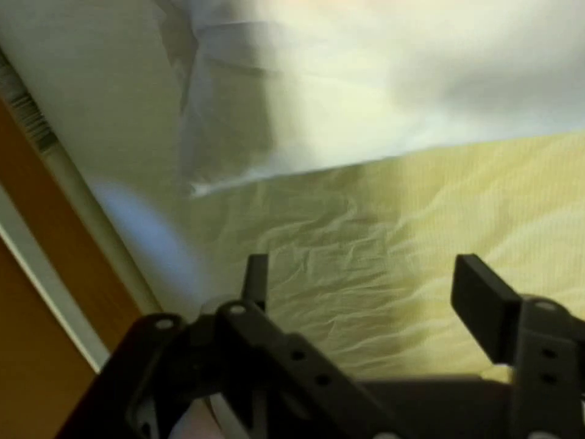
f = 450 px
> Need to know the nearer one: the spot at (x=276, y=270) or the spot at (x=63, y=48).
The spot at (x=63, y=48), I think.
> distance camera the spot at (x=47, y=350)
A rough figure will do.
19 centimetres.
> is the spot at (x=470, y=233) closer than 110 centimetres to the camera
Reply YES or NO.
YES
> Report the depth value at the spot at (x=99, y=252). A rough figure will do.
It's roughly 21 centimetres from the lens.
> Tell me the distance from the viewpoint to the spot at (x=406, y=256). A rough figure will do.
100 centimetres.
> Estimate depth: the spot at (x=20, y=358). A rough figure will do.
Its depth is about 18 centimetres.
